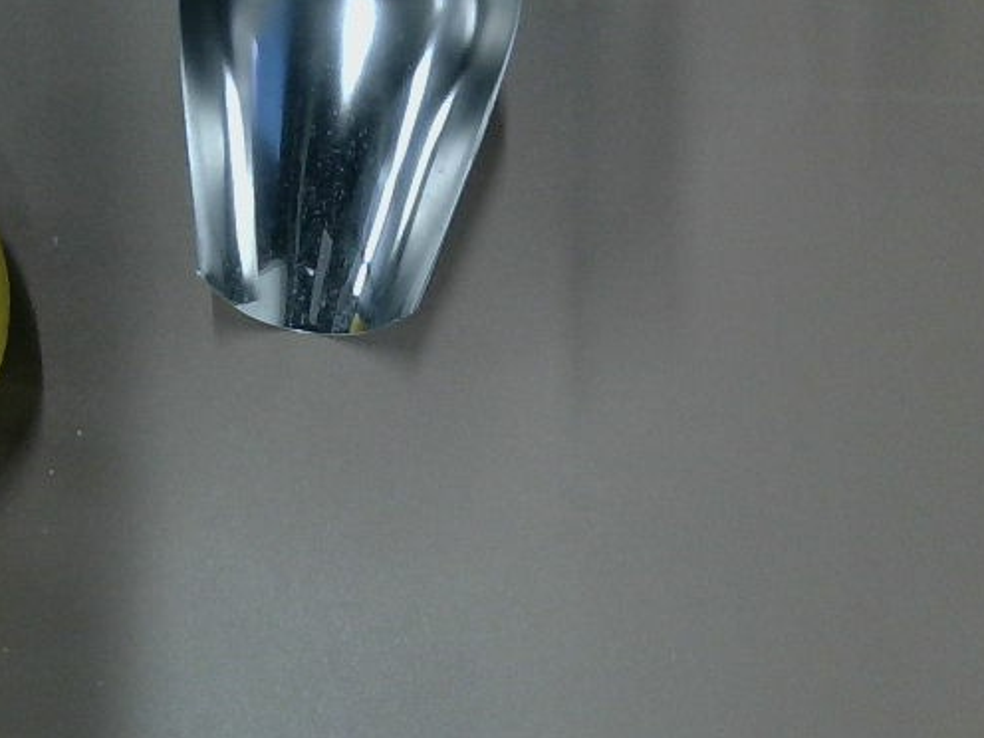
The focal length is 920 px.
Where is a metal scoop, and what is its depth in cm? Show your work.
Location: (336, 129)
Edges: (187, 141), (483, 141)
Size in pixels = 483 - 187 = 296 px
Actual size ~ 9.0 cm
Distance = focal length * actual size / size in pixels = 920 * 9.0 / 296 = 28.0 cm
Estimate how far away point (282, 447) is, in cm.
31.3
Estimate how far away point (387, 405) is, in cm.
31.2
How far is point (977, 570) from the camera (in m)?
0.328
